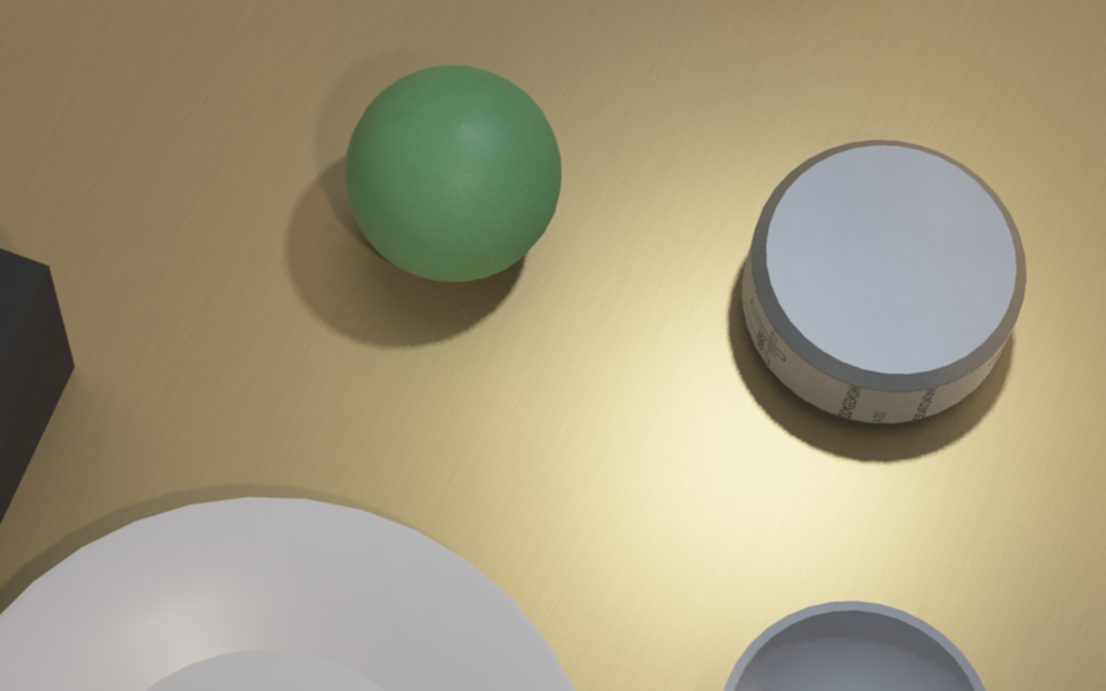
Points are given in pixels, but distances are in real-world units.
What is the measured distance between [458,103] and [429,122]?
0.036 feet

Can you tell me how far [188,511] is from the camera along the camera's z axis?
86.4 cm

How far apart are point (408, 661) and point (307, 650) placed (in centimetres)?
3.0

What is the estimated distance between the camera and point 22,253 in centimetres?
91.5

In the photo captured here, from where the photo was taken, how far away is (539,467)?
2.940 feet

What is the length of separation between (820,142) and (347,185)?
0.527 ft

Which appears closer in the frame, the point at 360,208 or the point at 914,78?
the point at 360,208

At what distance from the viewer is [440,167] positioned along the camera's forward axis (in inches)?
33.99

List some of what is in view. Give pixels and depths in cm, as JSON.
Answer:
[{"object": "ball", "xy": [453, 173], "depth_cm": 86.3}]

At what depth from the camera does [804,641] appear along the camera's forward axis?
2.842 ft

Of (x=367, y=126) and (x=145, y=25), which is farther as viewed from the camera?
(x=145, y=25)

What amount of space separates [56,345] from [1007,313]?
28.7 centimetres

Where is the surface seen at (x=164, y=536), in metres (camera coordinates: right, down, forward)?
(-0.115, 0.057, 0.862)

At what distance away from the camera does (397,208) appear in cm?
87.0

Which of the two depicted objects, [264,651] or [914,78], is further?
[914,78]

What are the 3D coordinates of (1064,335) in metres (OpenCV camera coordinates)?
(0.162, -0.003, 0.923)

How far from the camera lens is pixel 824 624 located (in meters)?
0.865

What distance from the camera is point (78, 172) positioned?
3.042 ft
